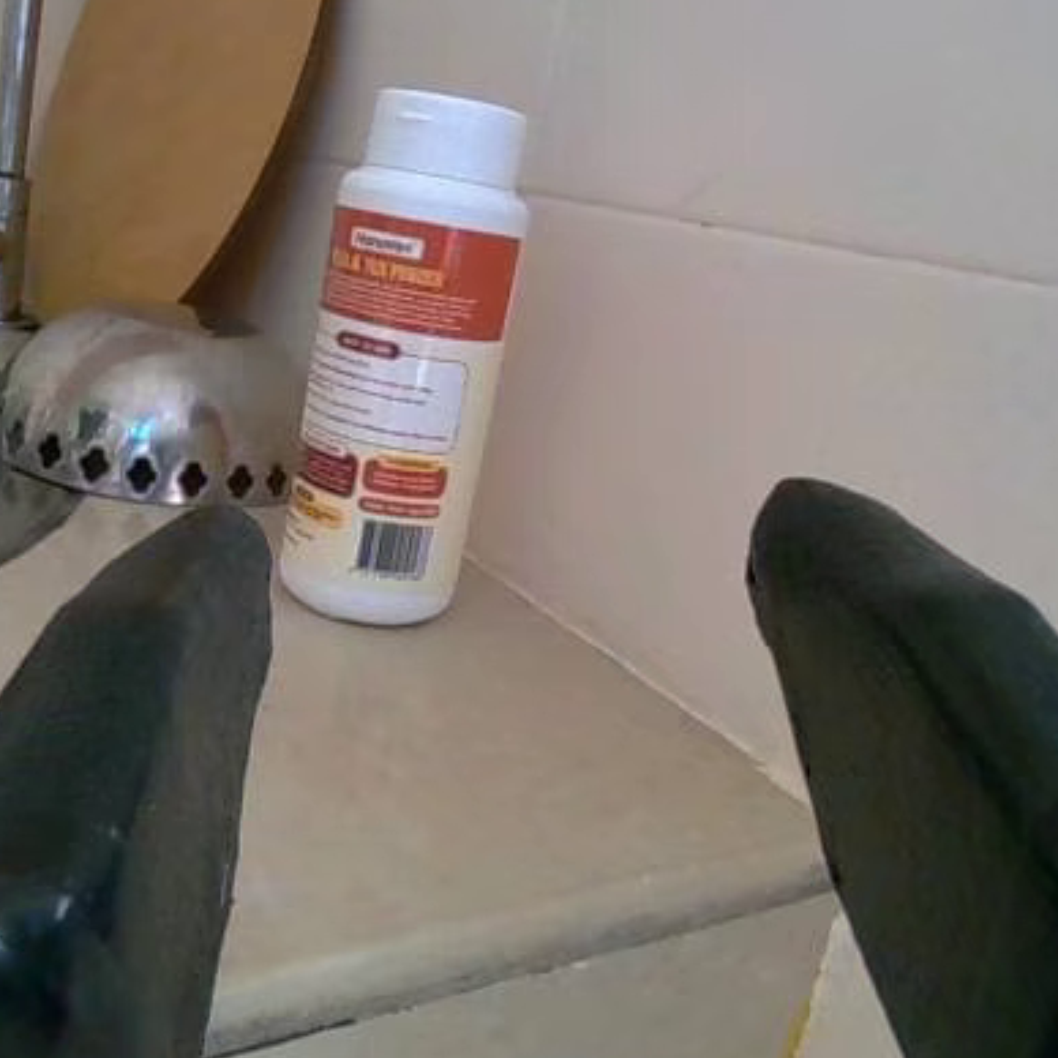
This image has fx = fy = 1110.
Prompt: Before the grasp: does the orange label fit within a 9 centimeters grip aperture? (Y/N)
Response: Y

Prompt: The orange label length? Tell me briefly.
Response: It measures roughly 9.3 centimeters.

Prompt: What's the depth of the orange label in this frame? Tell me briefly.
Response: Approximately 28.0 centimeters.

